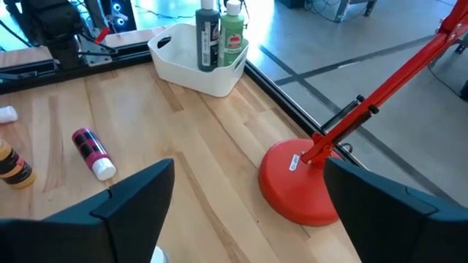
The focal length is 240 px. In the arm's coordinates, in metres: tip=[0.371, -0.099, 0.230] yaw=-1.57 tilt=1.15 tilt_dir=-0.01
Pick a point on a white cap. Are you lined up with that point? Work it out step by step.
White cap: pixel (103, 168)
Going straight down, the gripper lands: below the picture
Gap right in the picture ≈ -0.199 m
Gap up in the picture ≈ 0.141 m
Picture right, in the arm's axes = (cos(yaw), sin(yaw)) = (cos(-1.57), sin(-1.57)) = (0.001, -1.000)
Picture up, in the arm's axes = (-sin(yaw), cos(yaw)) = (1.000, 0.001)
Move = gap right · picture right + gap up · picture up = -0.199 · (0.001, -1.000) + 0.141 · (1.000, 0.001) = (0.141, 0.199) m
Goal = tip + move = (0.371, -0.099) + (0.141, 0.199) = (0.512, 0.100) m
Distance to move = √(0.141² + 0.199²) = 0.244 m
Lined up (within 0.02 m)? 0.244 ≥ 0.02, so no
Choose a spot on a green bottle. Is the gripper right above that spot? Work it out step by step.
Green bottle: pixel (229, 51)
Going straight down, the gripper lands: below the picture
Gap right in the picture ≈ -0.016 m
Gap up in the picture ≈ 0.413 m
Picture right, in the arm's axes = (cos(yaw), sin(yaw)) = (cos(-1.57), sin(-1.57)) = (0.001, -1.000)
Picture up, in the arm's axes = (-sin(yaw), cos(yaw)) = (1.000, 0.001)
Move = gap right · picture right + gap up · picture up = -0.016 · (0.001, -1.000) + 0.413 · (1.000, 0.001) = (0.413, 0.016) m
Goal = tip + move = (0.371, -0.099) + (0.413, 0.016) = (0.784, -0.083) m
Distance to move = √(0.413² + 0.016²) = 0.413 m
Lined up (within 0.02 m)? 0.413 ≥ 0.02, so no
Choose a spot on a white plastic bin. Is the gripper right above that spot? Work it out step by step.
White plastic bin: pixel (218, 81)
Going straight down, the gripper lands: below the picture
Gap right in the picture ≈ -0.039 m
Gap up in the picture ≈ 0.347 m
Picture right, in the arm's axes = (cos(yaw), sin(yaw)) = (cos(-1.57), sin(-1.57)) = (0.001, -1.000)
Picture up, in the arm's axes = (-sin(yaw), cos(yaw)) = (1.000, 0.001)
Move = gap right · picture right + gap up · picture up = -0.039 · (0.001, -1.000) + 0.347 · (1.000, 0.001) = (0.347, 0.039) m
Goal = tip + move = (0.371, -0.099) + (0.347, 0.039) = (0.718, -0.060) m
Distance to move = √(0.347² + 0.039²) = 0.349 m
Lined up (within 0.02 m)? 0.349 ≥ 0.02, so no
